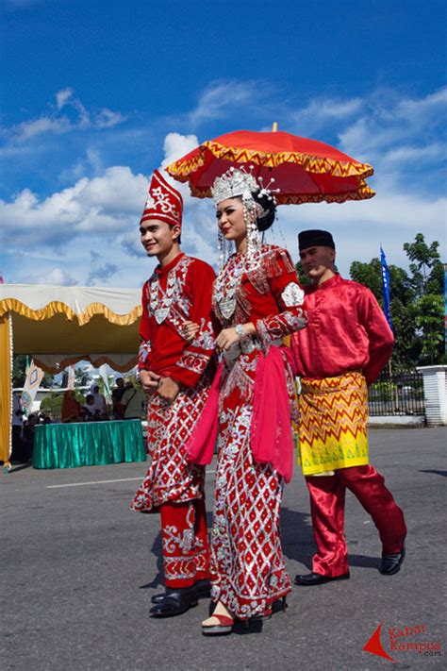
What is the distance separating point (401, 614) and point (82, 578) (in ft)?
6.10

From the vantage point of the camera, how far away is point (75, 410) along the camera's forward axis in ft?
51.1

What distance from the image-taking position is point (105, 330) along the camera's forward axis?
16469 millimetres

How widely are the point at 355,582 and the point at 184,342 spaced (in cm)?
159

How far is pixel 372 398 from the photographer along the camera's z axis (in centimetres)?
2319

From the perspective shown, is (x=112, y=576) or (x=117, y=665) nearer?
(x=117, y=665)

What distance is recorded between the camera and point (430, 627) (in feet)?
10.2

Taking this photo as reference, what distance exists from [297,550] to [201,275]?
207cm

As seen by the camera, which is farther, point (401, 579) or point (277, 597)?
point (401, 579)

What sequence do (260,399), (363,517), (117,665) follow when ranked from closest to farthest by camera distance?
(117,665)
(260,399)
(363,517)

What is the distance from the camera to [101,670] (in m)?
2.76

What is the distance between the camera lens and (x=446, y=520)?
18.2 ft

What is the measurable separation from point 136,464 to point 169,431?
32.1 feet

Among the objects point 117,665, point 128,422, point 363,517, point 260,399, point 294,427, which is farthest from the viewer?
point 128,422

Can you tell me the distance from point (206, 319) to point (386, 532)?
156cm

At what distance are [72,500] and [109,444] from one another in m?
5.83

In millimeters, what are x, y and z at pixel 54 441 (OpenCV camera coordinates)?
(-3030, 1891, 13250)

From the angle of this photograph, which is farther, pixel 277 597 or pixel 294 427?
pixel 294 427

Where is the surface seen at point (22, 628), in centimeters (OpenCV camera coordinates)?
(-91, 132, 335)

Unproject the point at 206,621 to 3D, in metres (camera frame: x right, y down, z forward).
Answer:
(-0.08, 1.24, 3.21)

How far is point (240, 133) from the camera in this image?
15.3 ft

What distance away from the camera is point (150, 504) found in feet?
12.1

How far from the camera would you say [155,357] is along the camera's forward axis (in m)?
3.88
